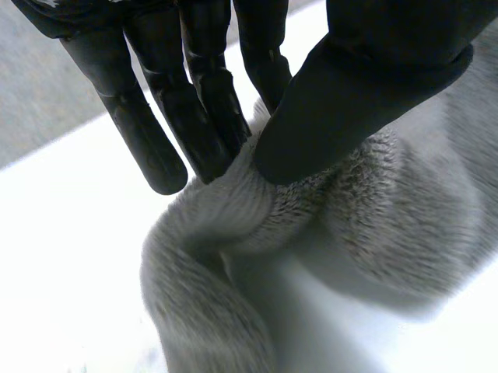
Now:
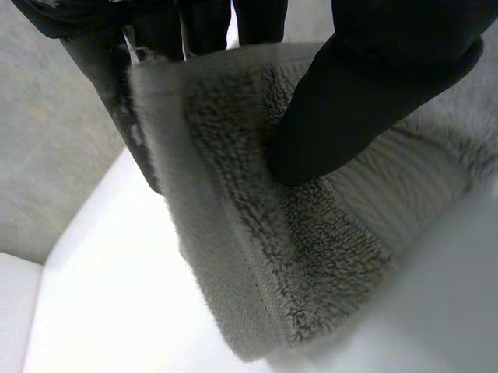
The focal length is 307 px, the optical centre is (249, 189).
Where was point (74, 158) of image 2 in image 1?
[7, 125]
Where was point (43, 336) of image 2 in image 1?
out of view
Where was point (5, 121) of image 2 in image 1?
out of view
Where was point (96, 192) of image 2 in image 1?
[16, 164]
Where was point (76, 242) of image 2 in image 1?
out of view
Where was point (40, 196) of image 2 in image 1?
out of view
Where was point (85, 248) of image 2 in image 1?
out of view
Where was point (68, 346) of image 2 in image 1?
out of view
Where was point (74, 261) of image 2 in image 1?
out of view
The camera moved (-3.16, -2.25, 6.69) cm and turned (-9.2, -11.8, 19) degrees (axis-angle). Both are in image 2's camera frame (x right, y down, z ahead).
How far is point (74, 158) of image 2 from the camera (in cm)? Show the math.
Same point in image 1: (7, 125)
Lens distortion: small
With the camera's turn undone = (7, 125) rotated by (9.2, 11.8, -19) degrees = (77, 150)
Shift in y = 150 - 158 = -8 px, too small to triangulate
Depth ~ 56.1 cm
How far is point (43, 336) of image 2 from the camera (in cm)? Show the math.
Same point in image 1: out of view, so can't triangulate
Depth ~ 38.8 cm
